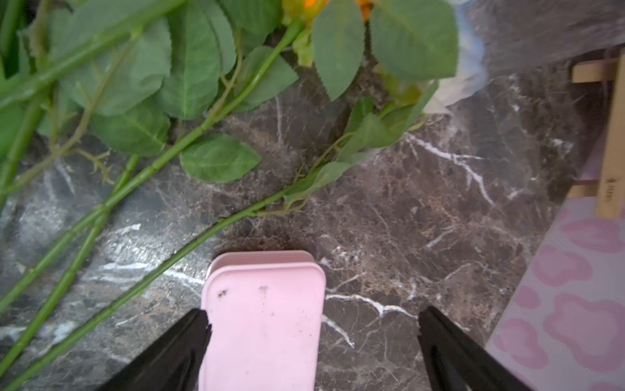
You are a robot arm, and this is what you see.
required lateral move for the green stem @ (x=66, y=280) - Left.
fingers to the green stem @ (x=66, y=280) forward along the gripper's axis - 36 mm.
